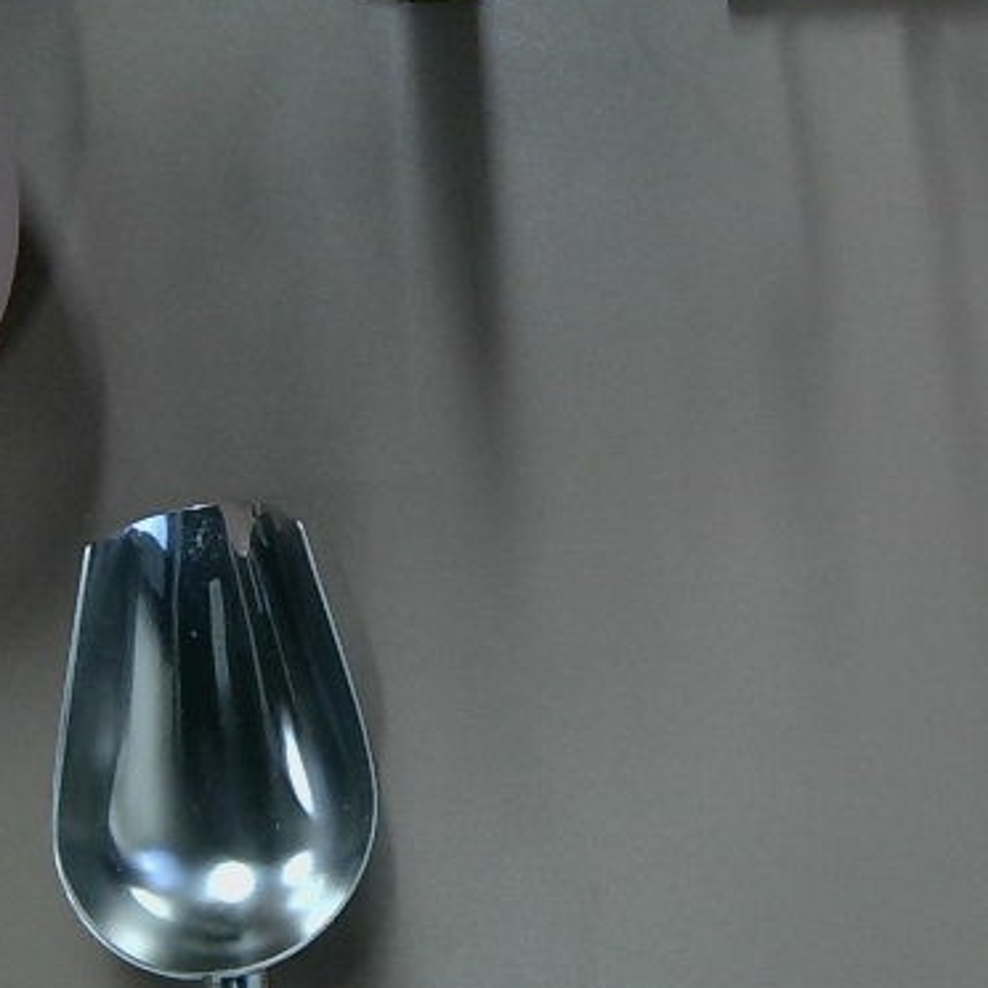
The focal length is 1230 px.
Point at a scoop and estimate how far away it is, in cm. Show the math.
Pixel: (213, 760)
Edges: (57, 860), (356, 879)
Apparent size = sqrt((356 - 57)**2 + (879 - 860)**2) = 300 px
Physical size ~ 8.9 cm
Distance from the camera = focal length * physical size / apparent size = 1230 * 8.9 / 300 = 36.5 cm
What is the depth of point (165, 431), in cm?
41.0
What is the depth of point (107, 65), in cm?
41.4
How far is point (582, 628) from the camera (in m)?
0.41
